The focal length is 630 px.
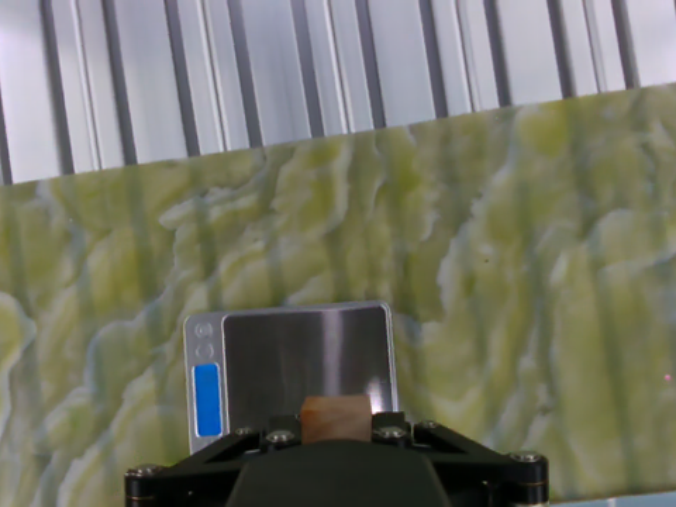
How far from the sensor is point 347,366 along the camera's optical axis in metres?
0.376

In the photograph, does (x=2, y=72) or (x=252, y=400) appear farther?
(x=2, y=72)

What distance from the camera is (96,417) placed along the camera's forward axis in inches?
15.39

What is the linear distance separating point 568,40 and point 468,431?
25.0cm

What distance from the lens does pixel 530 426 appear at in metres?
0.387

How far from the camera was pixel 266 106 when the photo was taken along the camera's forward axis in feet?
1.311

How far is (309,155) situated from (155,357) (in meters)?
0.156

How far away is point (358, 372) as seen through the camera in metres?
0.376

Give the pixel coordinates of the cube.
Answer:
[335,417]

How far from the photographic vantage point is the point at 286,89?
0.400m

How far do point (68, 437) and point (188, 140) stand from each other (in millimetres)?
197

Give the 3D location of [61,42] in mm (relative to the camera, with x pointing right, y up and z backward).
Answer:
(-174, 132, -404)

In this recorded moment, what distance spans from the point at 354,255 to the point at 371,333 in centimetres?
5.0

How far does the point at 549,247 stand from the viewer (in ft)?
1.284

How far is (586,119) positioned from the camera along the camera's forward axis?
394mm

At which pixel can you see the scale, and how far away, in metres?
[293, 366], 0.375 metres

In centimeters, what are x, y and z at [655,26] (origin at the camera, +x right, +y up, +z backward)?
(19.7, 14.1, -39.8)
